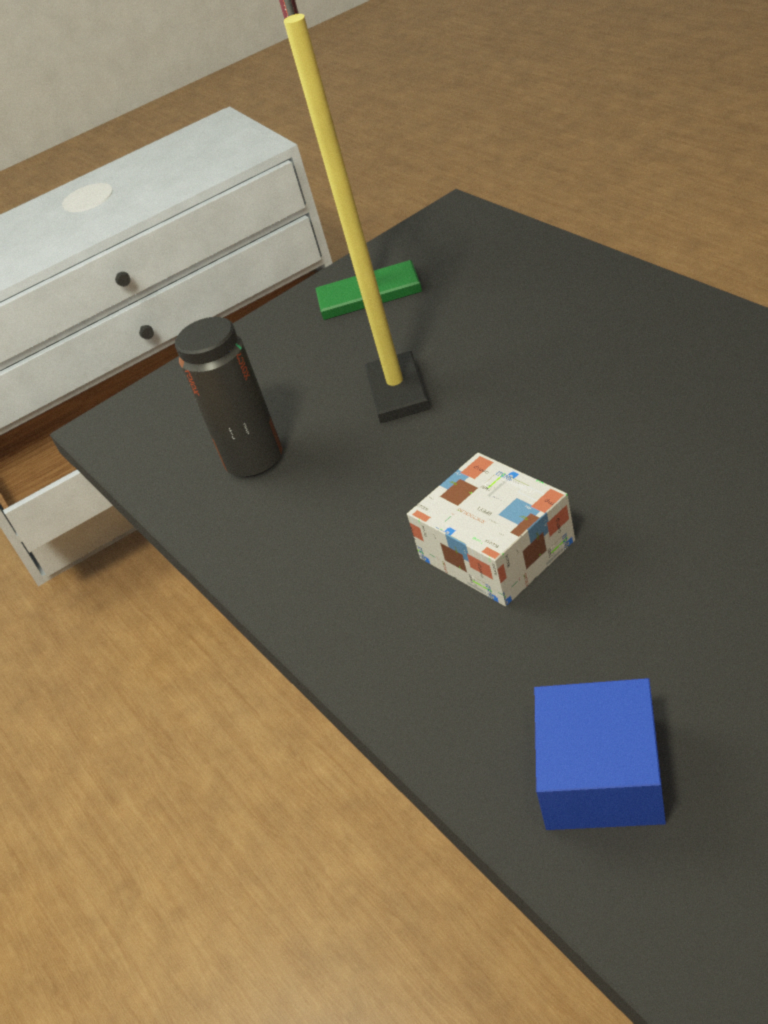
Question: How far back from the lens is the box near (597, 755)? Answer in a sentence.
Answer: Seen from the camera, the box near (597, 755) lies at a depth of 73.8 centimeters.

Question: Which one is closer to the lens, the jar near (228, 396) or the spot at (33, 463), in this image? Answer in a sentence.
Answer: Of the jar near (228, 396) and the spot at (33, 463), the shallower in depth is the jar near (228, 396).

Question: Depth reading at the spot at (359, 251)? Answer in a sentence.
Answer: In camera coordinates, the spot at (359, 251) has a depth of 103.8 centimeters.

Question: Where along the depth axis is the spot at (187, 217), counting from the camera? Answer in a sentence.
Answer: Measured from the camera, the spot at (187, 217) is 208.8 centimeters away.

